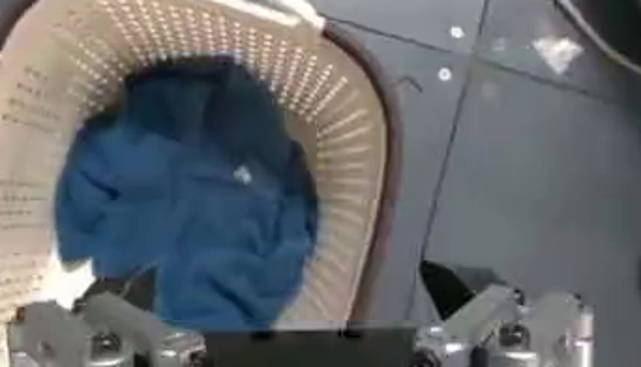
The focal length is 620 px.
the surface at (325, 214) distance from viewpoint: 45.5 centimeters
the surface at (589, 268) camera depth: 49.8 centimeters
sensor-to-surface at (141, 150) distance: 45.2 centimeters
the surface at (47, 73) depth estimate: 37.7 centimeters
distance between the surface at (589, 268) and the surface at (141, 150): 35.1 centimeters
